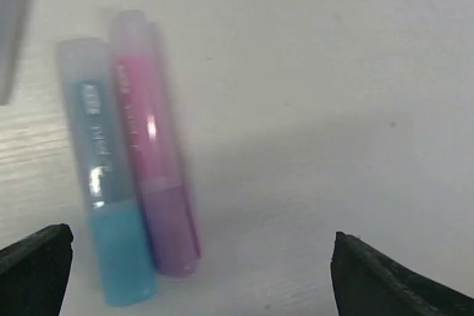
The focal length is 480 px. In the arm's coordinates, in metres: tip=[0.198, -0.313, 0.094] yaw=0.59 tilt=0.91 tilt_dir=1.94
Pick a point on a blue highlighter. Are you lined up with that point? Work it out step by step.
Blue highlighter: at (126, 269)
Where the gripper would land if lowered vertically: (165, 227)
Error right in the picture: about -0.017 m
Error up in the picture: about -0.018 m
Picture right, in the arm's axes = (cos(yaw), sin(yaw)) = (cos(0.59), sin(0.59)) = (0.831, 0.556)
Picture up, in the arm's axes = (-sin(yaw), cos(yaw)) = (-0.556, 0.831)
Move = error right * picture right + error up * picture up = -0.017 * (0.831, 0.556) + (-0.018) * (-0.556, 0.831) = (-0.004, -0.024) m
New position = tip + move = (0.198, -0.313) + (-0.004, -0.024) = (0.194, -0.337) m
Distance to move = sqrt((-0.004)^2 + (-0.024)^2) = 0.024 m
Lined up (within 0.02 m)? 0.024 >= 0.02, so no
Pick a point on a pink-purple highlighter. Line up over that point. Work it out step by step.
Pink-purple highlighter: at (161, 183)
Where the gripper would land if lowered vertically: (165, 227)
Error right in the picture: about -0.002 m
Error up in the picture: about 0.019 m
Picture right, in the arm's axes = (cos(yaw), sin(yaw)) = (cos(0.59), sin(0.59)) = (0.831, 0.556)
Picture up, in the arm's axes = (-sin(yaw), cos(yaw)) = (-0.556, 0.831)
Move = error right * picture right + error up * picture up = -0.002 * (0.831, 0.556) + 0.019 * (-0.556, 0.831) = (-0.012, 0.015) m
New position = tip + move = (0.198, -0.313) + (-0.012, 0.015) = (0.186, -0.298) m
Distance to move = sqrt((-0.012)^2 + 0.015^2) = 0.019 m
Already lined up (within 0.02 m)? 0.019 < 0.02, so yes
